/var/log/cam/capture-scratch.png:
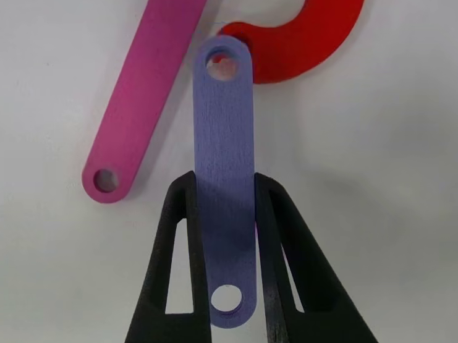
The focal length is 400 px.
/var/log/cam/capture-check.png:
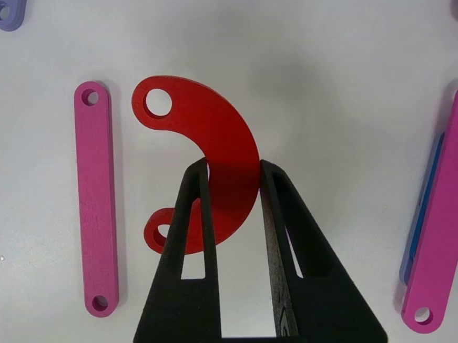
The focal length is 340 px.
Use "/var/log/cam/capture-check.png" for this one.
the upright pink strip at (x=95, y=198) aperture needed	2.0 centimeters
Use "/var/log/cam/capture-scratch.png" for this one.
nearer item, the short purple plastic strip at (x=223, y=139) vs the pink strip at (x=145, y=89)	The short purple plastic strip
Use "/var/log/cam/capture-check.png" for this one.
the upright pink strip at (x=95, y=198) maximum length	12.9 centimeters
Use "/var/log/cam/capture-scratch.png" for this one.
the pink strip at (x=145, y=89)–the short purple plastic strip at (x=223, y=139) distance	4.0 centimeters
